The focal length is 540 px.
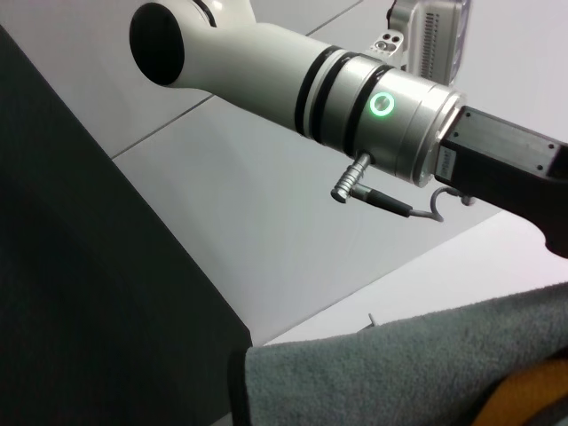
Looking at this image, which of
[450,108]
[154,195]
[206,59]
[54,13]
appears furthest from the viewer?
[154,195]

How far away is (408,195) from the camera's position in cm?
79.8

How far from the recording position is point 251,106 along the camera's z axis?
0.299m

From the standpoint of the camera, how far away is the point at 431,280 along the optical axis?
78.9 cm

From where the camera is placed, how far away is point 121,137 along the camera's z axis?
0.680 meters

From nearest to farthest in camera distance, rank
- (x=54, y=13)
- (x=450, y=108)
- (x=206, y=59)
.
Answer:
(x=450, y=108)
(x=206, y=59)
(x=54, y=13)

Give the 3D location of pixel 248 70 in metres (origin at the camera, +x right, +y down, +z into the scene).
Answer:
(-0.022, -0.077, 0.287)

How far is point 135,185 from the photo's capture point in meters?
0.708

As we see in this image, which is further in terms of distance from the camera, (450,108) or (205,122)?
(205,122)

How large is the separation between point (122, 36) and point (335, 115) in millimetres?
461

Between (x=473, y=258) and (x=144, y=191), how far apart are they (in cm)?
47.5

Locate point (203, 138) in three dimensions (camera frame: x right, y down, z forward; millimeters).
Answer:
(-112, -98, 701)

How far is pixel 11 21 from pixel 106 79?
0.115 metres

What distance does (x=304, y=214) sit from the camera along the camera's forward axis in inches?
30.60

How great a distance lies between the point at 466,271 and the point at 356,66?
57.8cm

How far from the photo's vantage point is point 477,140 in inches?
9.25

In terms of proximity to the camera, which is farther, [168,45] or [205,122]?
[205,122]

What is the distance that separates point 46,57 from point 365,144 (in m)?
0.507

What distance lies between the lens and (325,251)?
811 millimetres

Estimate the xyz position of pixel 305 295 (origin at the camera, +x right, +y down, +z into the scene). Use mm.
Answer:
(25, 128, 838)

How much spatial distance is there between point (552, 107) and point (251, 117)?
44.1 cm

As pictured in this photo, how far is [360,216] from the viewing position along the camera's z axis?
0.797 metres

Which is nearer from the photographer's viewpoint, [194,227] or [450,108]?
[450,108]
